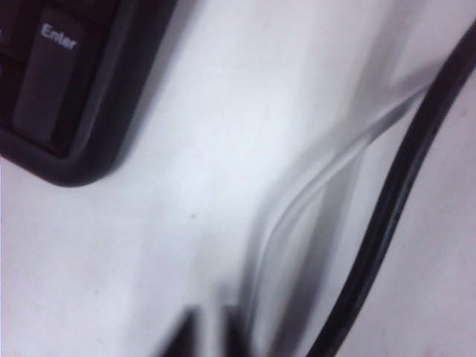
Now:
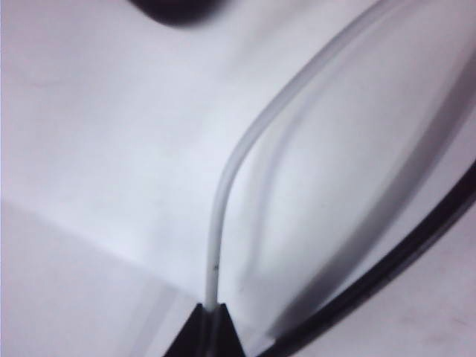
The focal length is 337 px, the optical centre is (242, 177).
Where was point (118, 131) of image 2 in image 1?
[46, 283]
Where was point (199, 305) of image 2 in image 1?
on the gripper
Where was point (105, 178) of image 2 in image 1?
[45, 328]
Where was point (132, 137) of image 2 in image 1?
[60, 285]
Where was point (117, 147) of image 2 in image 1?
[49, 298]
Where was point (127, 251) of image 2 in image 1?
out of view
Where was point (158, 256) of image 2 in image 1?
out of view
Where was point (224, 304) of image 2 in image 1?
on the gripper
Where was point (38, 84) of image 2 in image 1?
out of view
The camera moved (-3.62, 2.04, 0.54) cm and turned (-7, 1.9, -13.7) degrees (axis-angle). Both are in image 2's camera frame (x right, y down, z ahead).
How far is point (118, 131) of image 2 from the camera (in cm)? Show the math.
Match in image 1: (46, 283)
Lens distortion: small
Without the rotation = (46, 283) rotated by (7, -1.9, 13.7) degrees = (21, 191)
Shift in x = 21 − 118 = -97 px
Pixels from centre = 21 − 242 = -221 px
Depth = (focal length × move right − pixels from centre × move ahead) / shift = (337 × (-3.62) − (-221) × 0.54) / (-97) = (-1219.94 − (-119.34)) / (-97) = -1100.6 / (-97) = 11.3 cm
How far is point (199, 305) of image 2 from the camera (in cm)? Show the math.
Match in image 1: it moves with the camera, so can't triangulate
Depth ≈ 9.2 cm
